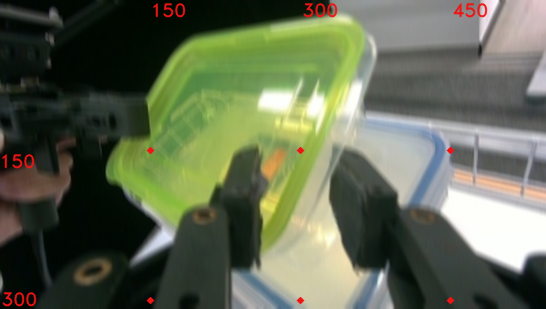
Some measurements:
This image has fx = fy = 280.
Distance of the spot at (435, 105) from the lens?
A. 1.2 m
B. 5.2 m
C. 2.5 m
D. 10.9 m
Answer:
A
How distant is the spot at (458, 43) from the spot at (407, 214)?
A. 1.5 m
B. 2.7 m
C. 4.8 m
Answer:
A
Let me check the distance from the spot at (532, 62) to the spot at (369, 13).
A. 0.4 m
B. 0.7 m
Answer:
B
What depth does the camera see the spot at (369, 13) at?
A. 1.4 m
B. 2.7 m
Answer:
A
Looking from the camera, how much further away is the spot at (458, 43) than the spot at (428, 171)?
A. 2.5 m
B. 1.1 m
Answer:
B
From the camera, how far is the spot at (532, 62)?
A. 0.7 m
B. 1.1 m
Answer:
B
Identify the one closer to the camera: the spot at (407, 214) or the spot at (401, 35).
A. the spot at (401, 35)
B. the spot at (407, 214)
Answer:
B
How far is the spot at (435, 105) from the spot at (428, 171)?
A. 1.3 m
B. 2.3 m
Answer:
A
